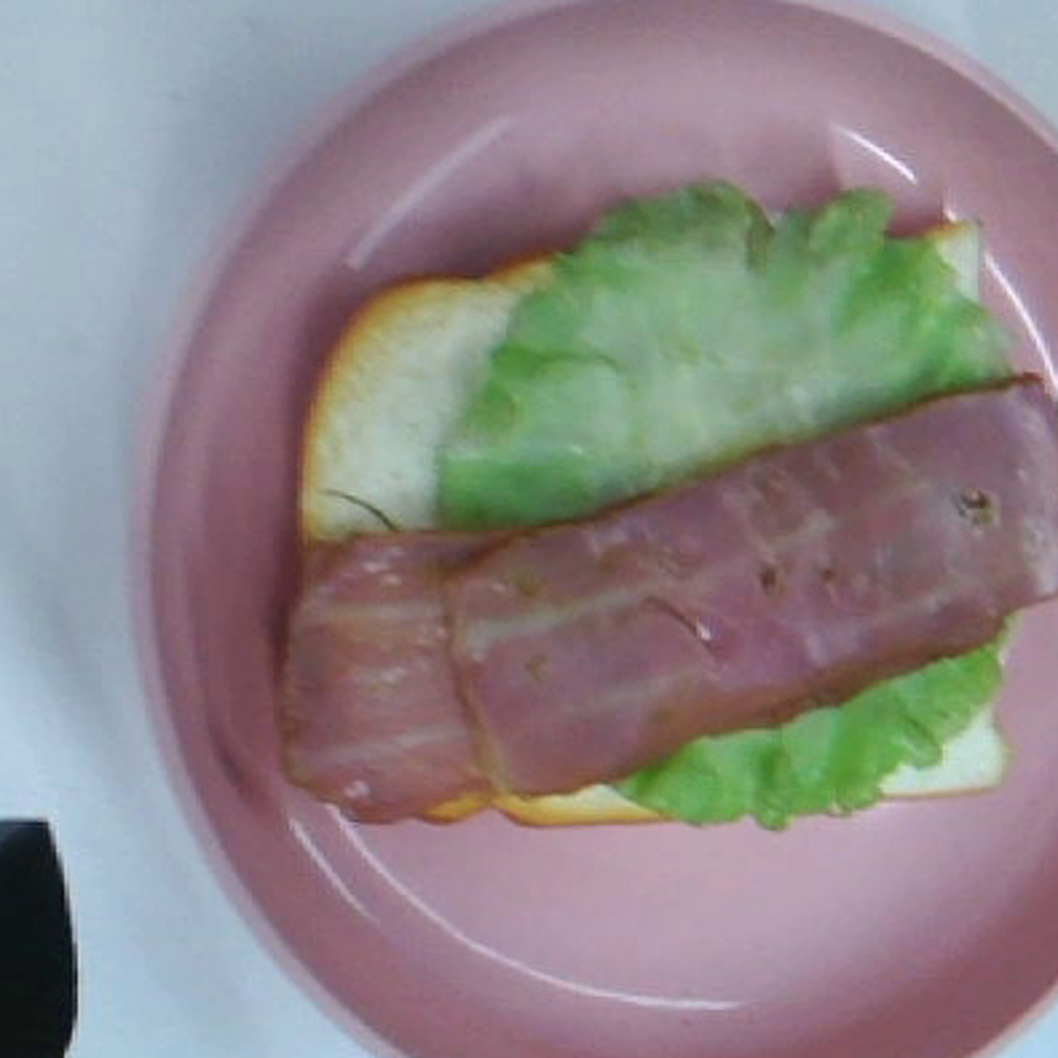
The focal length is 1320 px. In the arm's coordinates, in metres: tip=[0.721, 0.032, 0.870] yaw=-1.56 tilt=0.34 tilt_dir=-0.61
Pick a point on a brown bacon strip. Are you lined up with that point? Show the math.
Brown bacon strip: at (756, 603)
Where the gripper would land: (451, 685)
Gap right in the image ≈ 0.055 m
Gap up in the image ≈ 0.013 m
Image right, in the arm's axes = (cos(yaw), sin(yaw)) = (cos(-1.56), sin(-1.56)) = (0.011, -1.000)
Image up, in the arm's axes = (-sin(yaw), cos(yaw)) = (1.000, 0.011)
Move = gap right × image right + gap up × image up = 0.055 × (0.011, -1.000) + 0.013 × (1.000, 0.011) = (0.014, -0.055) m
Target = tip + move = (0.721, 0.032) + (0.014, -0.055) = (0.735, -0.023) m
Distance to move = √(0.014² + (-0.055)²) = 0.057 m
Lined up (within 0.02 m)? 0.057 ≥ 0.02, so no
